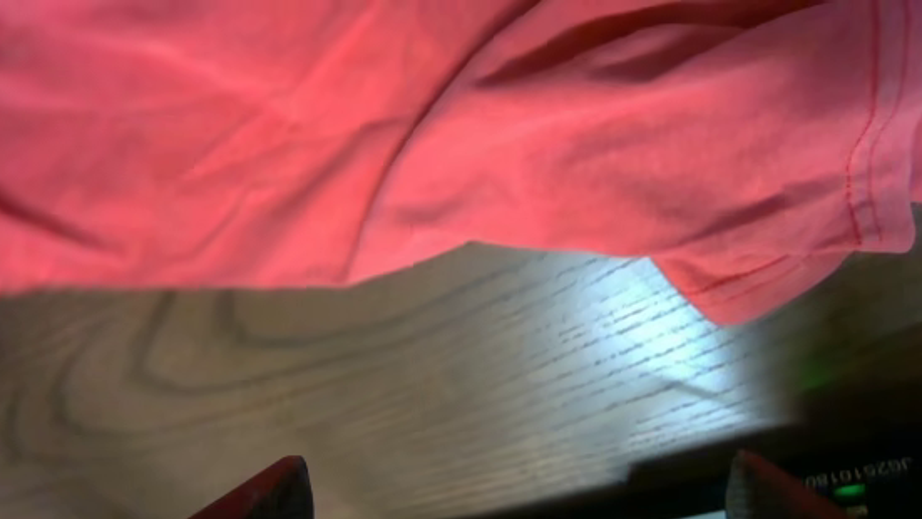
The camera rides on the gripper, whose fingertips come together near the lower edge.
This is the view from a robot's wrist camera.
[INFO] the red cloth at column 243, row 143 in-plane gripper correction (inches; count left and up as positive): [4.9, 1.3]
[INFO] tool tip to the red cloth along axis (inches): 7.1
